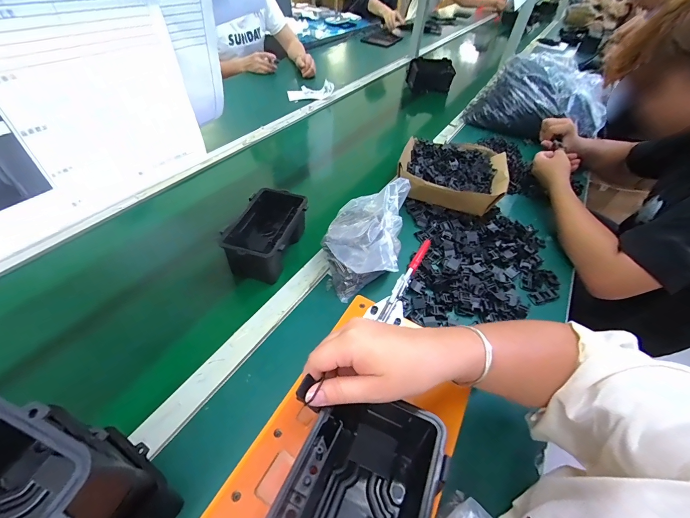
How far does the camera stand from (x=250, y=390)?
0.430 metres

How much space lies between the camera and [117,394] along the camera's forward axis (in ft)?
1.638

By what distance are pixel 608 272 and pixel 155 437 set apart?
0.773 meters

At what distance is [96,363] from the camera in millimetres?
495

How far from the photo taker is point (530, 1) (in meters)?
1.074

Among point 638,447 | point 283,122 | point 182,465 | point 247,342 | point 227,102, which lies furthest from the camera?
point 227,102

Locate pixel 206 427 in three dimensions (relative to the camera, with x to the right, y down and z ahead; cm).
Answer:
(-16.9, 20.6, 38.8)

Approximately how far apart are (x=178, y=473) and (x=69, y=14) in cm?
41.5

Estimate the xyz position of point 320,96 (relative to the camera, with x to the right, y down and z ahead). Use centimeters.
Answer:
(-8.6, -57.3, 112.0)

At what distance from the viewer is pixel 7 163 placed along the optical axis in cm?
18.0

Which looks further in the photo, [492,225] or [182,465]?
[492,225]

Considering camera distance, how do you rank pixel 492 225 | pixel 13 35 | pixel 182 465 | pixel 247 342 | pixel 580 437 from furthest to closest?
pixel 492 225
pixel 247 342
pixel 182 465
pixel 580 437
pixel 13 35

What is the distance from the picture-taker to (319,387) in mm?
257

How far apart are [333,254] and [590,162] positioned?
39.20 inches

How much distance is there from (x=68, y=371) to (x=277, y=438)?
0.376 m

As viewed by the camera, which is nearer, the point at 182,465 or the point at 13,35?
the point at 13,35

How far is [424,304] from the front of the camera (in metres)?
0.536

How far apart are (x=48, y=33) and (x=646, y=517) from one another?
460mm

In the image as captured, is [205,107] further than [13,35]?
Yes

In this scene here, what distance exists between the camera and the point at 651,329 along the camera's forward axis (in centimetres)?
71.8

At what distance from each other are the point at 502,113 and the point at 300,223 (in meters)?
0.774

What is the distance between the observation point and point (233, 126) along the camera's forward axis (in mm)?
1329

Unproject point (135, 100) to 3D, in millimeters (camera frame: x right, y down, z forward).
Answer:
(-149, -113, 226)
